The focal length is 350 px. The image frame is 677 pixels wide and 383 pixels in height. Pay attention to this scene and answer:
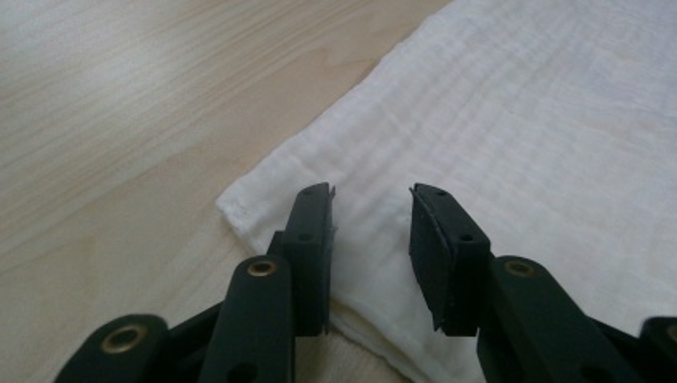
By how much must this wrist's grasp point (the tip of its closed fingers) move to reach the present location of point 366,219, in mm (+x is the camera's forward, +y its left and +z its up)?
(-12, 2, -2)

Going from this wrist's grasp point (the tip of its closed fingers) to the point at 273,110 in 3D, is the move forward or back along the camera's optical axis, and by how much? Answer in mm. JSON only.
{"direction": "forward", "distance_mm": 29}

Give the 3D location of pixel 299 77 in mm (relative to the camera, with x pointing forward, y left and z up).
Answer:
(153, 17, 50)

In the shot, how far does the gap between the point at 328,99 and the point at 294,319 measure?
0.343 feet

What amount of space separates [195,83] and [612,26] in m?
0.23

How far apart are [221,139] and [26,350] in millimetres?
83

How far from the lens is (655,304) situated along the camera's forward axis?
9.8cm

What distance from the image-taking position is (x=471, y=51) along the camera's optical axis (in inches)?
6.79

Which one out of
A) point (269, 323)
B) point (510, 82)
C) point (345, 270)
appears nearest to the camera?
point (269, 323)

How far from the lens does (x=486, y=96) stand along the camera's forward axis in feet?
0.51

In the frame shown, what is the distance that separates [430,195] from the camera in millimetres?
91

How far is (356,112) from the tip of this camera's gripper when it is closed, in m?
0.04

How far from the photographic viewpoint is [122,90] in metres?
0.14

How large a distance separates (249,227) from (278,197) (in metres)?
0.01

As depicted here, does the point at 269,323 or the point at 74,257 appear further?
the point at 74,257

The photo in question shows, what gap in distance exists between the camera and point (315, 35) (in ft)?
0.55

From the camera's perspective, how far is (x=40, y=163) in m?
0.12

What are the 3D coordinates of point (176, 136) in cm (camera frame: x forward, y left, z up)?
(13.0, 6.0, 2.1)

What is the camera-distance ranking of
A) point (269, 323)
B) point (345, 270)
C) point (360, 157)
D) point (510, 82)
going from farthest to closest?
1. point (510, 82)
2. point (360, 157)
3. point (345, 270)
4. point (269, 323)

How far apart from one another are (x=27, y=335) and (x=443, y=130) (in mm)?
145

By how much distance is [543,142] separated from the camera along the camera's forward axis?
139mm

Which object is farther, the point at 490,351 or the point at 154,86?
the point at 154,86

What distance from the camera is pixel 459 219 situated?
79mm

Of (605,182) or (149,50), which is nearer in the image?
(605,182)

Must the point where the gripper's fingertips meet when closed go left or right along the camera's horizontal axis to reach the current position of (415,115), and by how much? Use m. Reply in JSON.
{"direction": "right", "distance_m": 0.021}

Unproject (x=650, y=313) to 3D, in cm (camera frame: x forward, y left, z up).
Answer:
(9.6, -8.8, -3.4)

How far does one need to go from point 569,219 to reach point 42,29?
22.5cm
